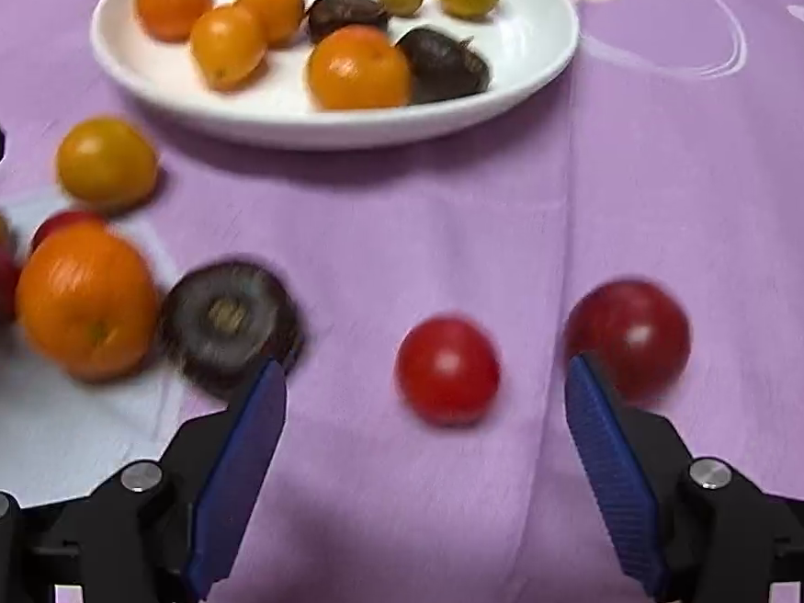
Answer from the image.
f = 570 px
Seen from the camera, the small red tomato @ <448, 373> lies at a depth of fourteen centimetres.
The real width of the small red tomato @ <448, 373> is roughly three centimetres.
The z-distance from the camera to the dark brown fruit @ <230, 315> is fifteen centimetres.
